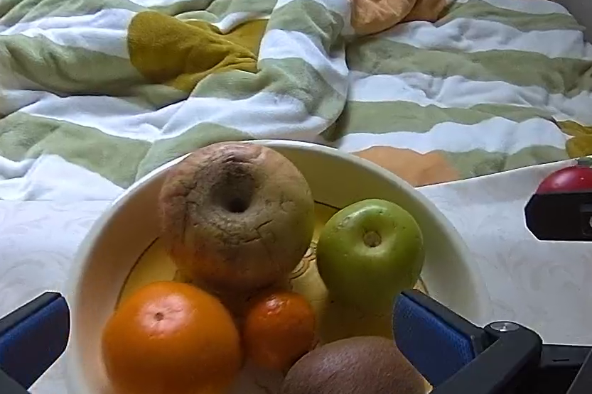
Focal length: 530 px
To drag the orange at (169,343) away from the centre of the photo, which way should it be pulled, left or right?
A) right
B) left
Answer: B
With a barrier placed midway between the wrinkled brown apple at (237,205) and the green apple at (371,246), which side of it in the image, left or right, would the arm reach to grab the green apple at (371,246)?
A) left
B) right
Answer: B
Suppose a toss meant for the wrinkled brown apple at (237,205) hit the green apple at (371,246) instead. Did it go wide to the left or right of the target, as seen by the camera?
A) right
B) left
Answer: A
